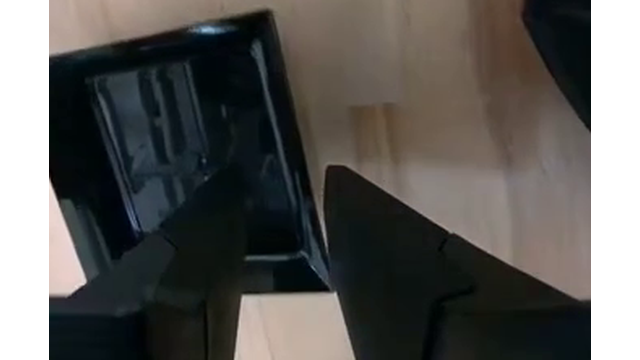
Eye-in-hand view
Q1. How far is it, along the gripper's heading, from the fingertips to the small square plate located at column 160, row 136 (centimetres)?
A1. 2.1 cm

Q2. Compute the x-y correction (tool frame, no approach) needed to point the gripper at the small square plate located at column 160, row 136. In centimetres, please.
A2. left: 3.1 cm, up: 0.4 cm

